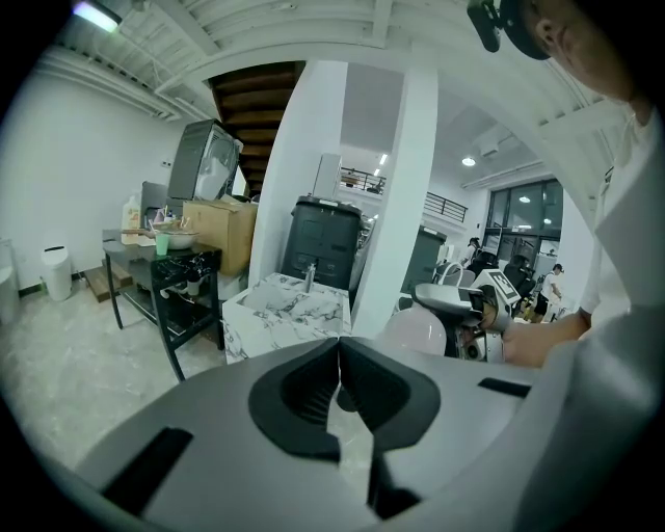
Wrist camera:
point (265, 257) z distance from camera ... 1.21 m
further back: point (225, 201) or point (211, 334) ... point (225, 201)
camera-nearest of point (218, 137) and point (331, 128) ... point (218, 137)
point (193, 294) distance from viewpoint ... 1.18 m
